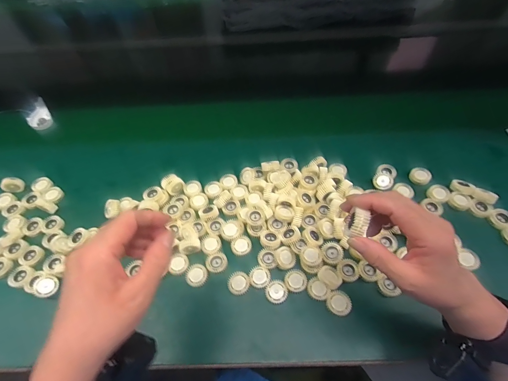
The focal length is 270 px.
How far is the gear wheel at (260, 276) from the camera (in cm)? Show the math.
Edge pixels: (260, 266), (260, 288)
True span ~ 3.2 cm
Apparent span = 288 - 266 = 22 px
Depth = focal length * true span / apparent span = 270 * 3.2 / 22 = 39.3 cm
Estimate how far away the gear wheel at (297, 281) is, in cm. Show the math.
Edge pixels: (284, 281), (307, 281)
True span ~ 3.3 cm
Apparent span = 307 - 284 = 23 px
Depth = focal length * true span / apparent span = 270 * 3.3 / 23 = 38.7 cm
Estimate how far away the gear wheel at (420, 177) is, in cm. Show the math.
Edge pixels: (408, 176), (432, 176)
True span ~ 4.2 cm
Apparent span = 432 - 408 = 24 px
Depth = focal length * true span / apparent span = 270 * 4.2 / 24 = 47.2 cm
